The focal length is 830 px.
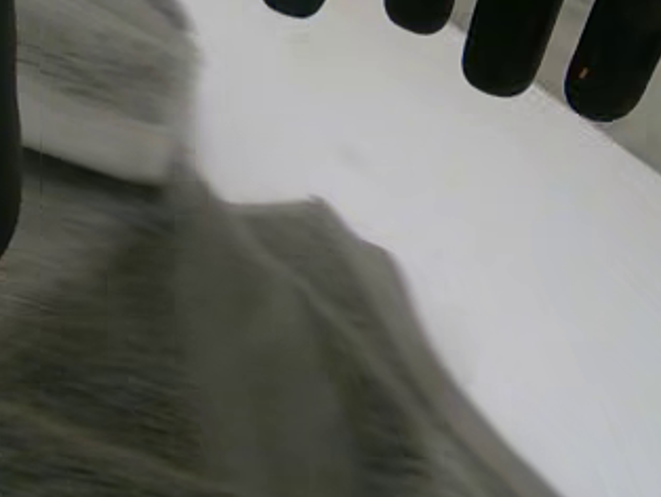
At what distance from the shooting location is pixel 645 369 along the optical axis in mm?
413

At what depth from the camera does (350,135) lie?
0.413m

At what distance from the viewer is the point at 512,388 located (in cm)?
34.9

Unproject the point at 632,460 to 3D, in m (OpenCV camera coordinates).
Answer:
(0.128, 0.090, 0.361)

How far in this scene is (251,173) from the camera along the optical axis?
34.1 centimetres

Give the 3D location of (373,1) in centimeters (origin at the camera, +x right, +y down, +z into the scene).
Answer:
(3.3, -18.8, 62.4)

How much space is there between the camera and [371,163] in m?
0.404

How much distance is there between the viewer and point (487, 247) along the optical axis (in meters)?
0.411

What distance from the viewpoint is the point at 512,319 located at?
381 mm

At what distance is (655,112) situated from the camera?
650 millimetres

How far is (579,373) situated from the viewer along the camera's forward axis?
1.254 feet
